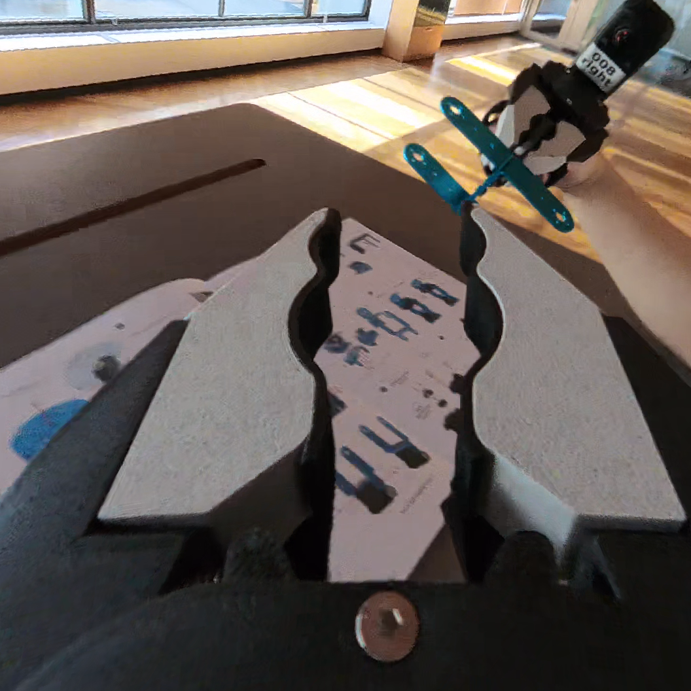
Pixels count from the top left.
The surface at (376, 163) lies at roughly 759 mm from the camera.
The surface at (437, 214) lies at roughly 679 mm from the camera.
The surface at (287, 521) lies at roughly 80 mm from the camera.
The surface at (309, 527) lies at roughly 338 mm from the camera.
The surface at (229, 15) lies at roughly 4361 mm from the camera.
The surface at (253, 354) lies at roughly 90 mm from the camera.
